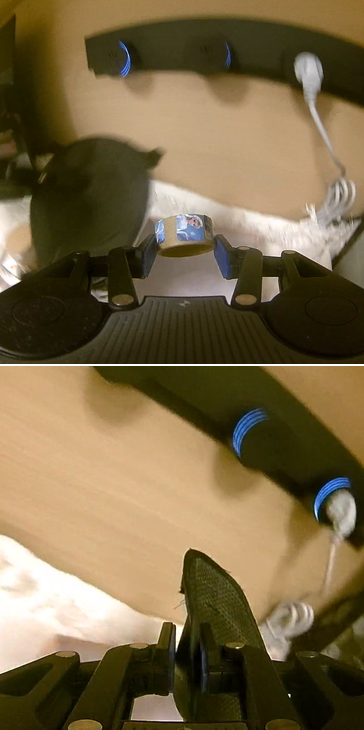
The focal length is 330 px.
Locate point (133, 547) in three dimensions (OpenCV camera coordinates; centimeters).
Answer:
(-5.4, -0.1, 36.8)

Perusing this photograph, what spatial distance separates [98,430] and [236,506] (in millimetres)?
169

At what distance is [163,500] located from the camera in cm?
34.5

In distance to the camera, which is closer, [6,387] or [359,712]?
[359,712]

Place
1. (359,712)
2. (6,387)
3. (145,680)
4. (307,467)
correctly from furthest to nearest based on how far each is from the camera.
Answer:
(307,467) > (6,387) > (145,680) > (359,712)

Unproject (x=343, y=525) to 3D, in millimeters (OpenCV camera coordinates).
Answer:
(179, -25, 341)

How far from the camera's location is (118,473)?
1.041ft

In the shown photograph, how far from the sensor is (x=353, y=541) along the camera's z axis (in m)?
0.428

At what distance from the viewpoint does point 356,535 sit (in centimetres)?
41.4

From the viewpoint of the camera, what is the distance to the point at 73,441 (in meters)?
0.289

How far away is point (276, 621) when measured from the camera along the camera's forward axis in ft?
1.587

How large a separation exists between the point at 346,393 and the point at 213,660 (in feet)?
1.101

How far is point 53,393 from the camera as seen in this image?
0.259m

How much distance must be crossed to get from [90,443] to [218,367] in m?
0.136

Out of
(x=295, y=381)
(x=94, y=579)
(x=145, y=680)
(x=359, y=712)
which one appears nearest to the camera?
(x=359, y=712)

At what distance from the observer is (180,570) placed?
0.399 meters

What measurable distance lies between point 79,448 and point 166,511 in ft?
0.371

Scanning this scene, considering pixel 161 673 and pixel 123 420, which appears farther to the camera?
pixel 123 420

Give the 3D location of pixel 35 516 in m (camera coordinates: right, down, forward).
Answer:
(-0.151, -0.032, 0.320)

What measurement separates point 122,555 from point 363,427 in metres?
0.319

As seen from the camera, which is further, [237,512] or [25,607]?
[237,512]

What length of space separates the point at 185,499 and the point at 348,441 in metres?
0.203

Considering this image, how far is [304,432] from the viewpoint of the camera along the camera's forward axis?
0.311 metres
